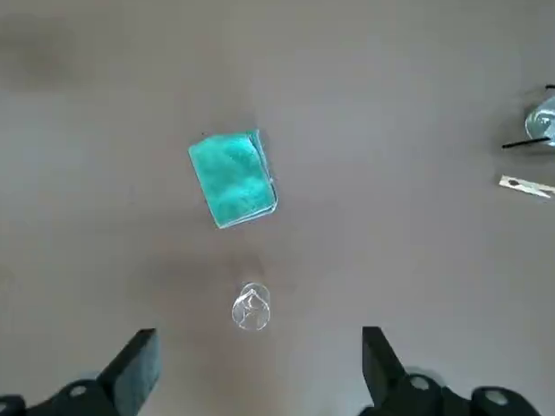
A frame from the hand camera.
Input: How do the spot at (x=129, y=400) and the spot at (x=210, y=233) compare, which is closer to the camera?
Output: spot at (x=129, y=400)
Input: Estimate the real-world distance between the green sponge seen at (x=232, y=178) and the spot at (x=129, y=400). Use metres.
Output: 0.417
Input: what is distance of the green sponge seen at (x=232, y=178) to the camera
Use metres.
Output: 0.575
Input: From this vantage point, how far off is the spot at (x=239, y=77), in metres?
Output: 0.569
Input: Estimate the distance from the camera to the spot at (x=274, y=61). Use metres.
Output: 0.565
